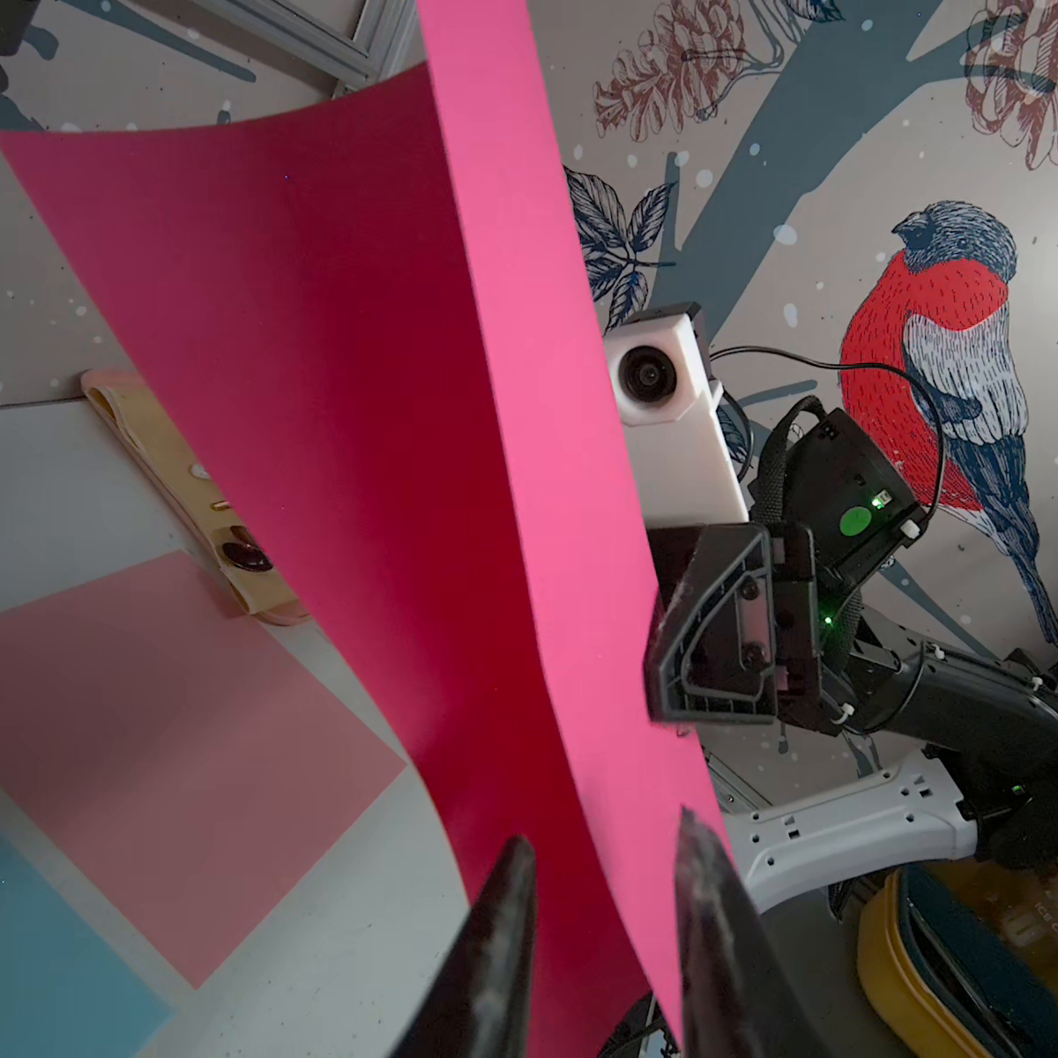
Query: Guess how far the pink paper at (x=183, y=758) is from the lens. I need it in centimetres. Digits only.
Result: 45.1
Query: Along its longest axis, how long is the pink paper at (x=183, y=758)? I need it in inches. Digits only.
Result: 11.6
